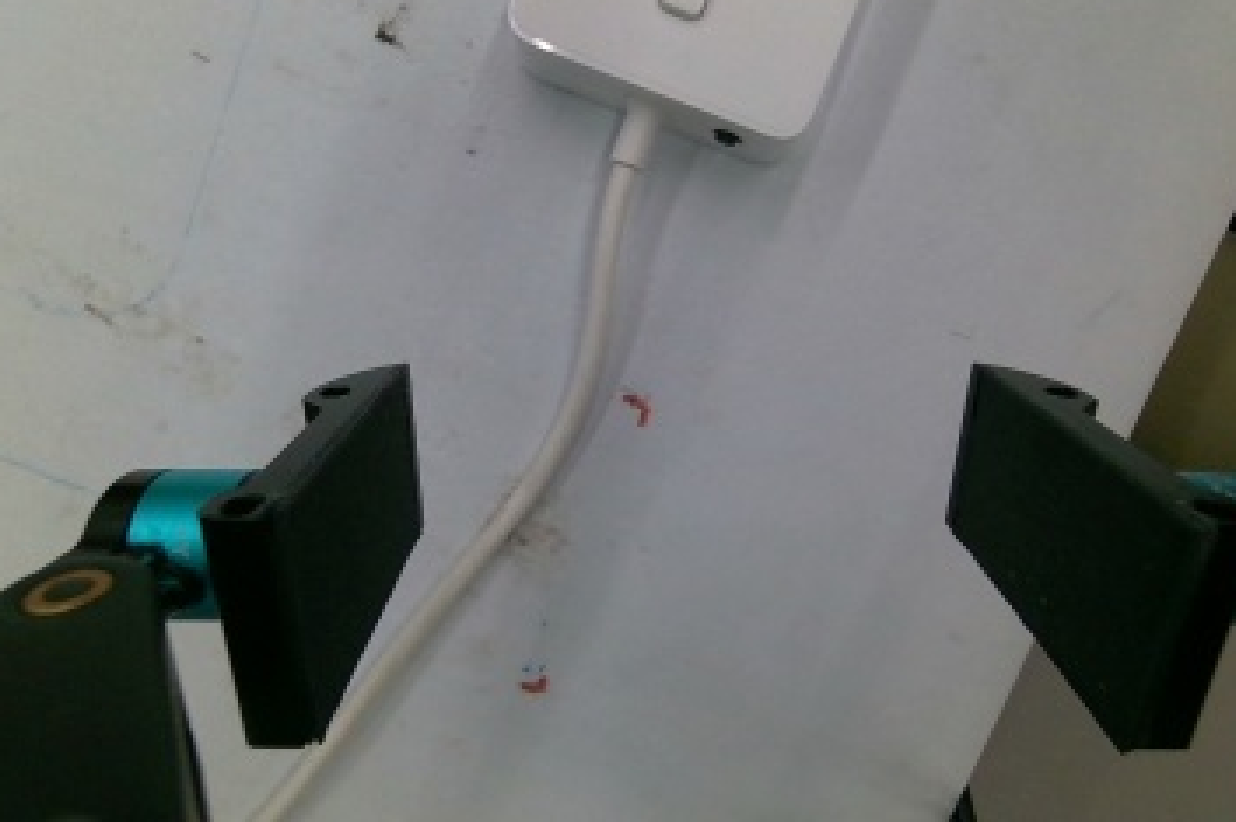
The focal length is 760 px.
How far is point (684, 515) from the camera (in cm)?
24.0
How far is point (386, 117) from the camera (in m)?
0.230
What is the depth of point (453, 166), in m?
0.231
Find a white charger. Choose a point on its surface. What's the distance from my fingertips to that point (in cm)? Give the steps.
Where the fingertips would meet: at (685, 452), depth ≈ 11.4 cm
White charger: at (716, 50), depth ≈ 19.8 cm
Forward = object depth − fingertip depth = 19.8 − 11.4 = 8.4 cm
Right of the fingertips ≈ 1.5 cm
Down from the fingertips ≈ -9.9 cm
Straight-line distance = √(forward² + right² + down²) = √(8.4² + 1.5² + (-9.9)²) = 13.1 cm
